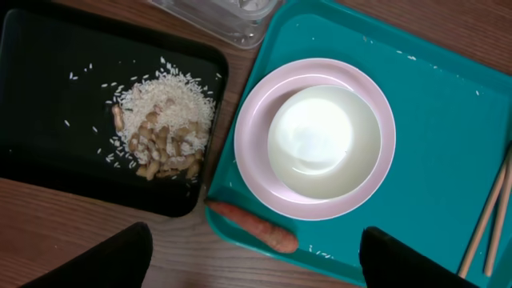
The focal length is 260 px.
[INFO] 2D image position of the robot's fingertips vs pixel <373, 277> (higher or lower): higher
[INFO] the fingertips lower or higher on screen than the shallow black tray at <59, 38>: lower
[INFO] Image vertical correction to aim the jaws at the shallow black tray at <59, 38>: up
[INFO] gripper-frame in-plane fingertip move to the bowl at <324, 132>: right: 3.2 inches / down: 2.0 inches
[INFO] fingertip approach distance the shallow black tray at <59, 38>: 9.5 inches
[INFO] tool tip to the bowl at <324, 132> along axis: 8.4 inches
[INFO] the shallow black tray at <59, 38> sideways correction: left: 8.7 inches
